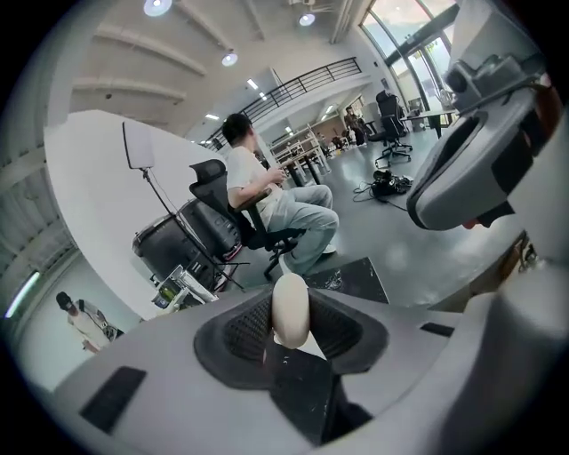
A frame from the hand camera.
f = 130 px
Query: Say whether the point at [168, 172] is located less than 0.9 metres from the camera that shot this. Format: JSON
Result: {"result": false}
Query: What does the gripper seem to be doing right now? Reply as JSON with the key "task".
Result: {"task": "holding a small pale oval object between its fingers"}
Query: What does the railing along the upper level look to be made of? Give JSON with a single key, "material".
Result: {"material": "metal"}
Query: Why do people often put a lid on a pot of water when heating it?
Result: So it boils faster
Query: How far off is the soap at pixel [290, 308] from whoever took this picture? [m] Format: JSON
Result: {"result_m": 0.09}
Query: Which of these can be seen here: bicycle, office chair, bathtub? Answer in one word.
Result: Chair
